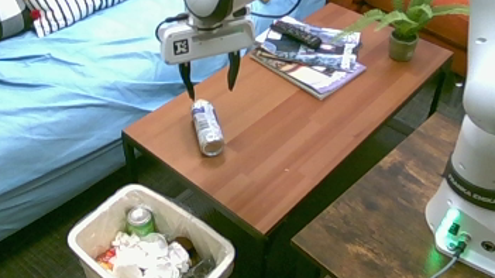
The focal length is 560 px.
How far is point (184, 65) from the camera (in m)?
1.148
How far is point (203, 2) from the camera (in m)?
0.942
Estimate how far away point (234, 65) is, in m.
1.194
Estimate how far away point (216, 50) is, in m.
1.152
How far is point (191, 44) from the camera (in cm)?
112.6
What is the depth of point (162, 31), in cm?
110.7
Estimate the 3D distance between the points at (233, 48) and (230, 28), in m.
0.045
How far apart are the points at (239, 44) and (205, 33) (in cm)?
8.8
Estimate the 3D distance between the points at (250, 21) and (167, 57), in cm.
18.4
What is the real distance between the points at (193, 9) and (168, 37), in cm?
16.0
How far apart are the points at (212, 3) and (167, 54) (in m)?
0.217
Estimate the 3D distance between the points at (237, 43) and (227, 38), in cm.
2.5
